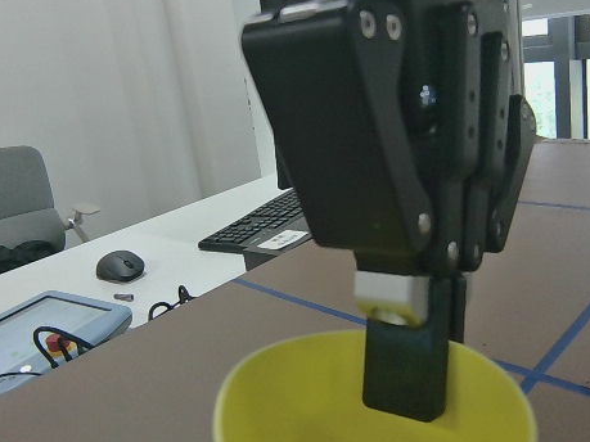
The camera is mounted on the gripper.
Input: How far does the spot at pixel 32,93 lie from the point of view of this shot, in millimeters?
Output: 2286 millimeters
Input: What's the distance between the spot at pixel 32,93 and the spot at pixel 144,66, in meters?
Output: 0.433 meters
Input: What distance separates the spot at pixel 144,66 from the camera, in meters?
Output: 2.441 meters
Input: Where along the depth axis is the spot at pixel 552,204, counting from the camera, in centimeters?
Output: 83.1 centimeters
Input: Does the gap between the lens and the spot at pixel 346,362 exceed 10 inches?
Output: no
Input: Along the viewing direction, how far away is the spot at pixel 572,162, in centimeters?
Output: 100.1 centimeters
